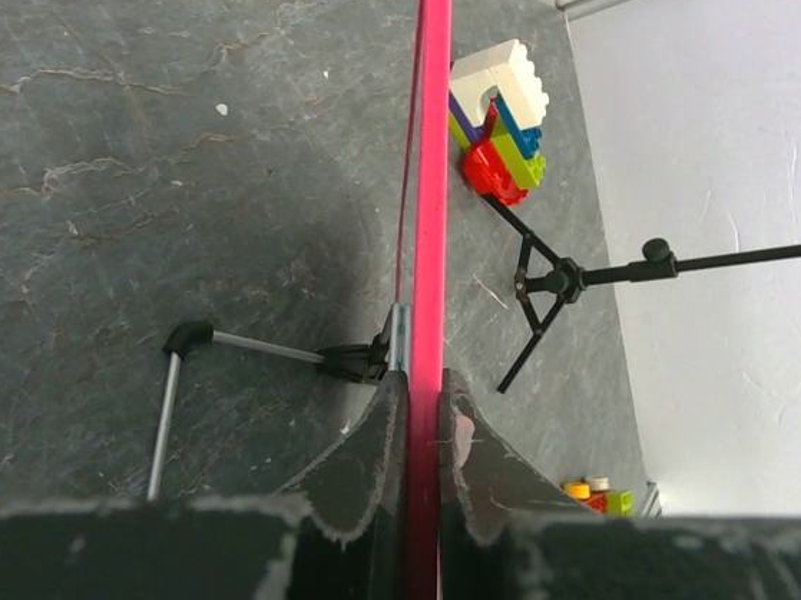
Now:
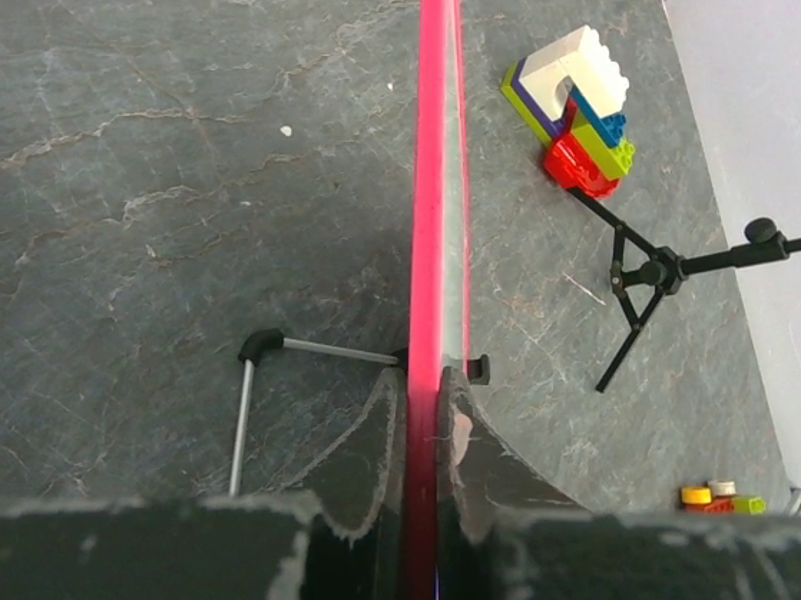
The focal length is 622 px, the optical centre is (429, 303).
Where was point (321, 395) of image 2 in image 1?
[246, 392]
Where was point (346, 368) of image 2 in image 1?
[272, 364]
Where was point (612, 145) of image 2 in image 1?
[528, 156]
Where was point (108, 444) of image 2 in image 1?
[16, 444]
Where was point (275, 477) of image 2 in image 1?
[198, 479]
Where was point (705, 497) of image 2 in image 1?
[585, 492]
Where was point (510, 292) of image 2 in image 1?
hidden
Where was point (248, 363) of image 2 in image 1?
[174, 356]
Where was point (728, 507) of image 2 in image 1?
[603, 501]
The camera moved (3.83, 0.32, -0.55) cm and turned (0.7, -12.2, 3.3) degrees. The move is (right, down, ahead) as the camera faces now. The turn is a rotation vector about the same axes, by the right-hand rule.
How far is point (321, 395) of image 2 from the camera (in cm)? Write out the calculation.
Same point in image 1: (246, 392)
Lens distortion: small
Without the rotation = (246, 392) rotated by (-0.7, 12.2, -3.3) degrees = (388, 403)
Disparity in x = 388 - 321 = 67 px
Pixels from centre = 388 - 429 = -41 px
Depth = (focal length × move right - pixels from centre × move ahead) / disparity = (622 × 3.83 - (-41) × (-0.55)) / 67 = (2382.26 - 22.55) / 67 = 2359.71 / 67 = 35.2 cm
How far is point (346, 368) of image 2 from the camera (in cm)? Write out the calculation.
Same point in image 1: (272, 364)
Lens distortion: small
Without the rotation = (272, 364) rotated by (-0.7, 12.2, -3.3) degrees = (411, 375)
Disparity in x = 411 - 346 = 65 px
Pixels from centre = 411 - 429 = -18 px
Depth = (focal length × move right - pixels from centre × move ahead) / disparity = (622 × 3.83 - (-18) × (-0.55)) / 65 = (2382.26 - 9.9) / 65 = 2372.36 / 65 = 36.5 cm
